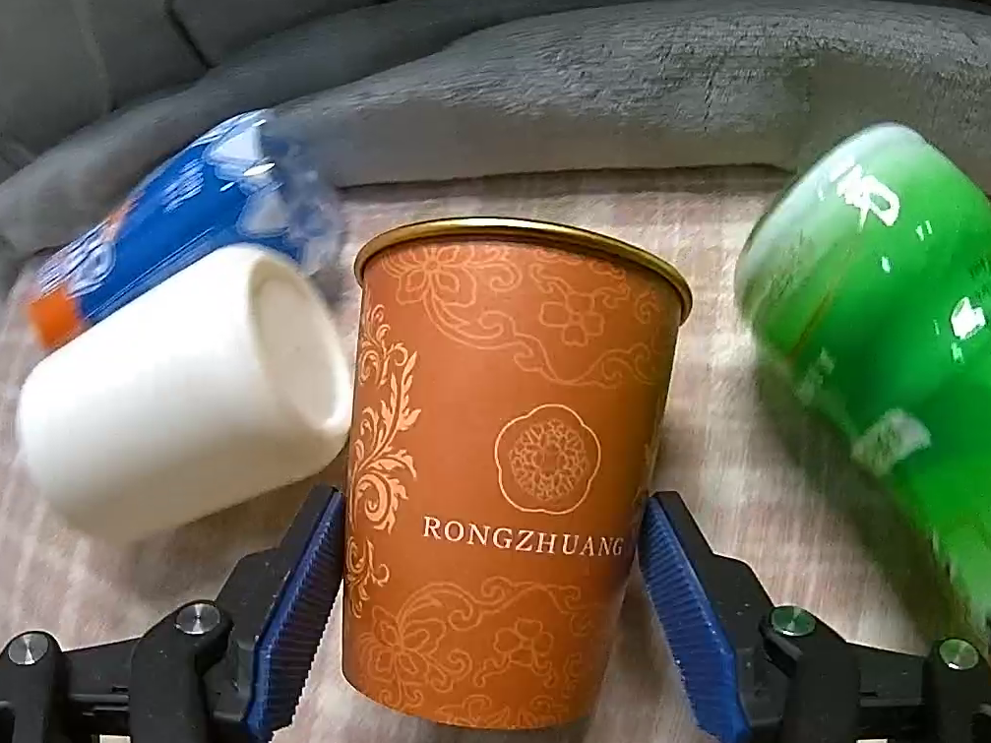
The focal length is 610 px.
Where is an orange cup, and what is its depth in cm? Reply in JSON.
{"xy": [514, 344], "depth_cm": 9.5}
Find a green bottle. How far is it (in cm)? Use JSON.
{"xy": [880, 282], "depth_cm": 9.4}
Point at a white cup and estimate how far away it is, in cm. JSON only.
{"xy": [214, 394], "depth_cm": 14.1}
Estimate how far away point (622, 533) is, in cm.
10.3
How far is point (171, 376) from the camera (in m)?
0.141
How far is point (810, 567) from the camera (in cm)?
13.1
